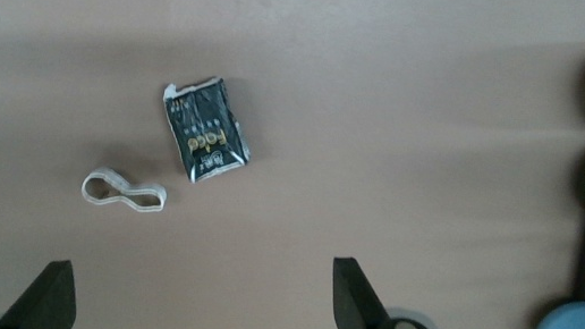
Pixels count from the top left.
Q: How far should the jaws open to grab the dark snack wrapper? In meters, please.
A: 0.048 m
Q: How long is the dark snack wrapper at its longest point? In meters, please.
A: 0.070 m
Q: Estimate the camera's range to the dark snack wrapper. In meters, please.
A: 0.343 m
